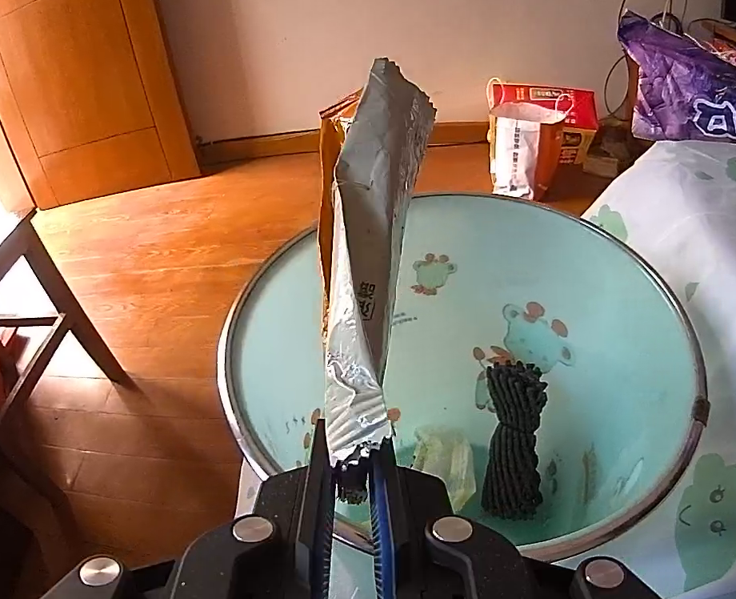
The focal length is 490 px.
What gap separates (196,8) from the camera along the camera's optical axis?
1.392 m

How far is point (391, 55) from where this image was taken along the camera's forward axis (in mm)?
1532

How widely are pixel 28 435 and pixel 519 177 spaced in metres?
1.459

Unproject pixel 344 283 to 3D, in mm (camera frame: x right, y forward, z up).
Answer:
(-6, 120, 4)

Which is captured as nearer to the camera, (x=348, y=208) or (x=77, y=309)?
(x=348, y=208)

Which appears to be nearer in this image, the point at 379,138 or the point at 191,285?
the point at 379,138

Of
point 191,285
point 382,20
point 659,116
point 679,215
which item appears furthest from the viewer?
point 382,20

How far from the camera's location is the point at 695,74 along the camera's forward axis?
0.490 ft

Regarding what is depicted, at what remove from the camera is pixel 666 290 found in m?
0.214

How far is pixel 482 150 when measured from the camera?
164.8 centimetres

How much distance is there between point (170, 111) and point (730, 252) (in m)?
1.700

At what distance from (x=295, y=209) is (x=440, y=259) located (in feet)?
3.982

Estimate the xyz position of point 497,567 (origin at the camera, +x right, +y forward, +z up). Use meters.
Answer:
(0.020, 0.066, -0.041)

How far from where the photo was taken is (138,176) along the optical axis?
1.685m

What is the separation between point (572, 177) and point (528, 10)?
58.8 cm

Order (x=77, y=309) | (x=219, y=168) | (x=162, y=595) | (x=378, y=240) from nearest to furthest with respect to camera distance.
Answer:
(x=162, y=595) → (x=378, y=240) → (x=77, y=309) → (x=219, y=168)

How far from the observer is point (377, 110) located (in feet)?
0.513

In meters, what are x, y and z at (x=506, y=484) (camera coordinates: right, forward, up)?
(0.098, 0.320, -0.128)

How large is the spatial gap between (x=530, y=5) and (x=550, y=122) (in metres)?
0.468

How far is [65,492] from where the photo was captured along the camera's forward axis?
80.5cm

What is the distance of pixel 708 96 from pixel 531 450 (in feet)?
0.841

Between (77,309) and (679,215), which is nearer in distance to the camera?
(679,215)

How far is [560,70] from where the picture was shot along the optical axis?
1.518 meters
